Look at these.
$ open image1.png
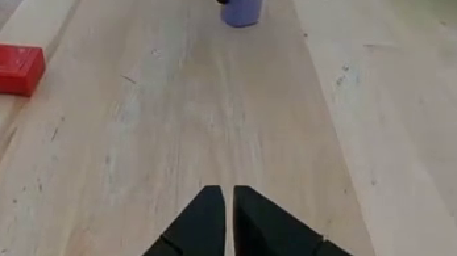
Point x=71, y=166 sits 220mm from the camera.
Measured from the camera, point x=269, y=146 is 252mm away.
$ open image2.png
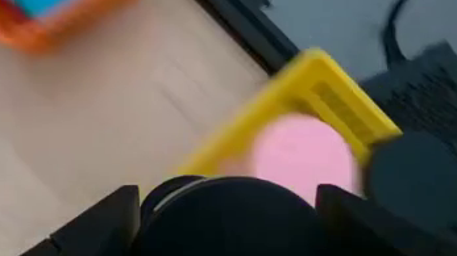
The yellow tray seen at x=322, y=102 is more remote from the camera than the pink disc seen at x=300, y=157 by 67mm.
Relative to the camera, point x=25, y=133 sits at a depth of 258mm.
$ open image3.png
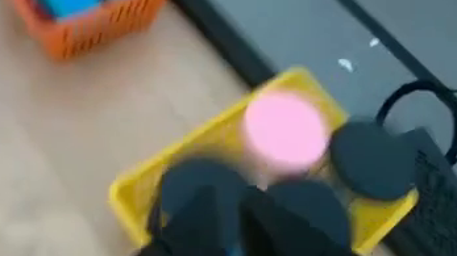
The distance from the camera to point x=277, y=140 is 214mm.
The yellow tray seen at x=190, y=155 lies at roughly 203mm from the camera.
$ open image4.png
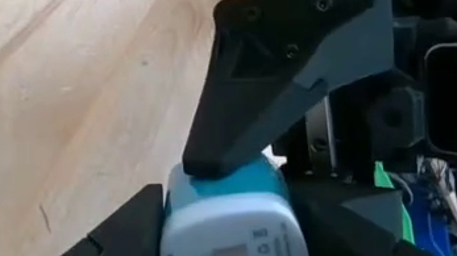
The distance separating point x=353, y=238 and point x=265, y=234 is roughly 16mm.
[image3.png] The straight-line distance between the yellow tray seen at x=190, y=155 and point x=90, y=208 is 109mm.
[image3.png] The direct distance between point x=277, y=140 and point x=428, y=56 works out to 1613mm.
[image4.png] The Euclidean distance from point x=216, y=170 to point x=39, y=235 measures 115mm.
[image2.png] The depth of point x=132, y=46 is 287mm.
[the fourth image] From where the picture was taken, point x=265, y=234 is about 84mm away.
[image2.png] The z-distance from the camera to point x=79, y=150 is 263mm.
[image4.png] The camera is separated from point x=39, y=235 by 174mm.
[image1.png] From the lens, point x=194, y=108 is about 269mm away.
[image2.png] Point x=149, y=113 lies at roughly 278mm from the camera.
